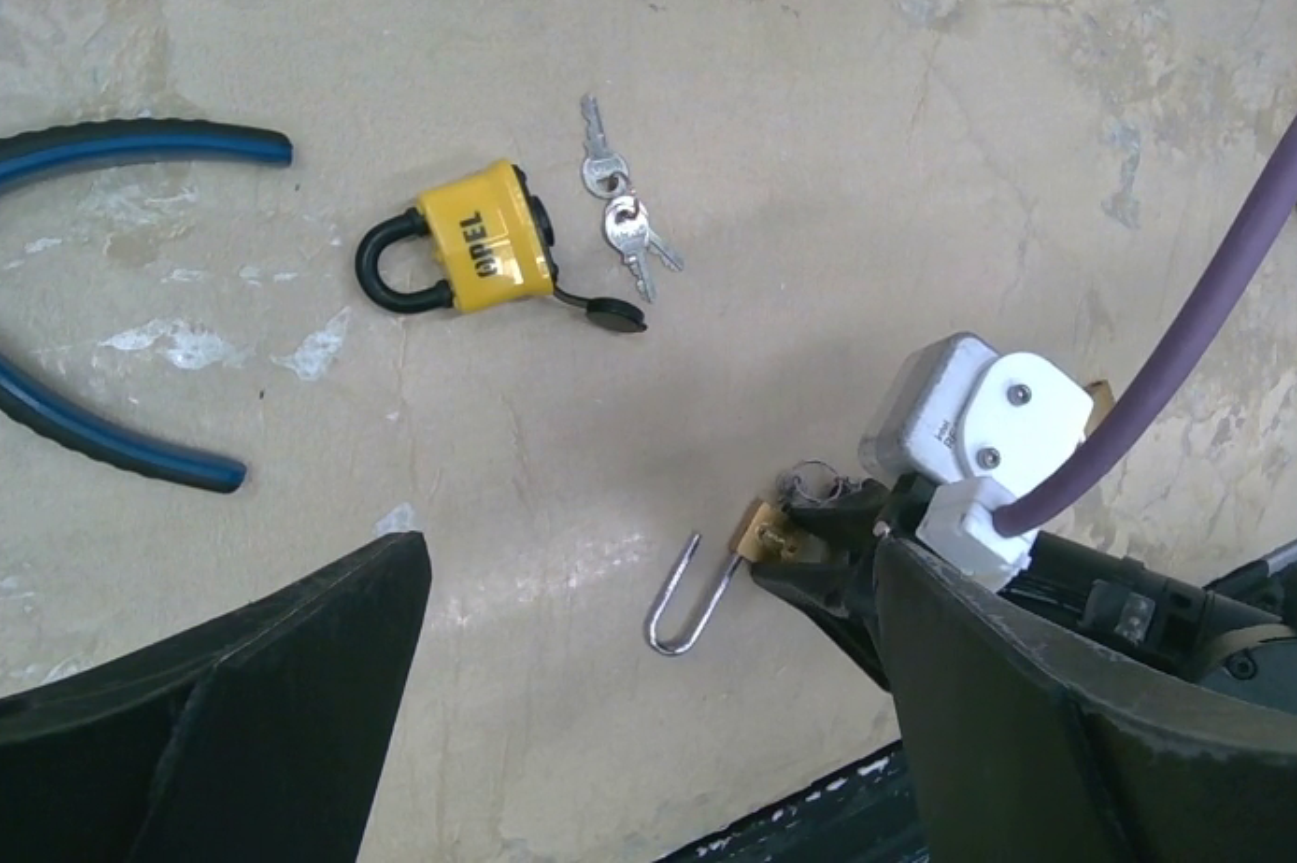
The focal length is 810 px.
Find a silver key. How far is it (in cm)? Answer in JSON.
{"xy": [604, 170], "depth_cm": 32.0}
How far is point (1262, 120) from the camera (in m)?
0.50
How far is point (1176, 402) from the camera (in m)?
0.48
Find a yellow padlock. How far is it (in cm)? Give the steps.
Position in the image: (483, 219)
Edge pixels: (499, 302), (511, 163)
Size in the image = √((511 − 499)² + (302 − 163)²) = 140 px
Physical size ≈ 4.8 cm
Distance = focal length × physical size ÷ size in the image = 810 × 4.8 ÷ 140 = 27.8 cm
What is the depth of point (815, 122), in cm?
36.1
